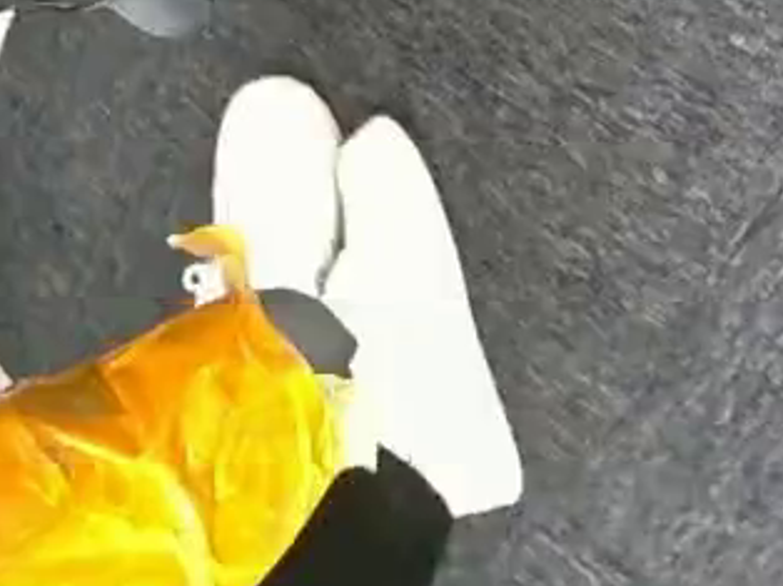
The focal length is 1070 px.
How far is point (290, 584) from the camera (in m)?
0.553
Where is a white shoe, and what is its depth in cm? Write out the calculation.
Pixel: (397, 285)
Opposite edges: (348, 142), (461, 515)
Size in pixels = √((461 − 348)² + (515 − 142)²) = 390 px
Real size ≈ 25.4 cm
Distance = focal length × real size ÷ size in pixels = 1070 × 25.4 ÷ 390 = 69.7 cm
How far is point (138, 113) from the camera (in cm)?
93.5
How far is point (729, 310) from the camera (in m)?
0.644
